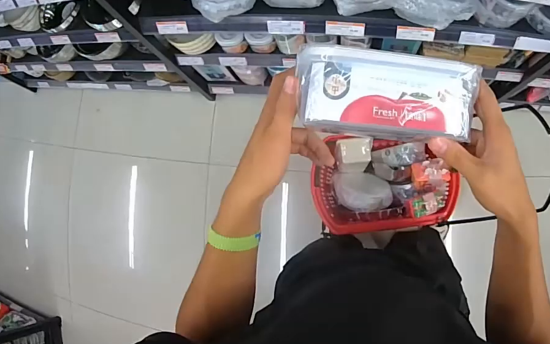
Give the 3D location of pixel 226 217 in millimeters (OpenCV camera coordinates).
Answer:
(-52, 48, 394)

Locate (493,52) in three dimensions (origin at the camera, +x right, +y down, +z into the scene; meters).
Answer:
(0.639, -0.346, 0.936)

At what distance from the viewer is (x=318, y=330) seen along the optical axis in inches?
15.97

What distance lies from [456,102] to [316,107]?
0.13 meters

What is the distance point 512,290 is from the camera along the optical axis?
1.119 feet

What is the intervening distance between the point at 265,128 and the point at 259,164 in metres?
0.04

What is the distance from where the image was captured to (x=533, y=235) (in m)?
0.32

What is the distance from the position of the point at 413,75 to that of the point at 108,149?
5.858ft

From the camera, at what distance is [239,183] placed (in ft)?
1.27

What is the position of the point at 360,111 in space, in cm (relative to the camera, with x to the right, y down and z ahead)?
(7.6, -5.3, 32.5)

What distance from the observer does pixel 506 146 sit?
1.040 feet

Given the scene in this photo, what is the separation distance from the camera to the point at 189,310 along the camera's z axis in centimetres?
42.2

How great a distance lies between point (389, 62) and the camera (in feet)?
1.03

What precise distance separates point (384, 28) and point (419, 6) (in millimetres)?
130

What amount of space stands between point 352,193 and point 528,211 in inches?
33.96

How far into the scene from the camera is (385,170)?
1.24 metres

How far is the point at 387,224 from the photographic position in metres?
1.22
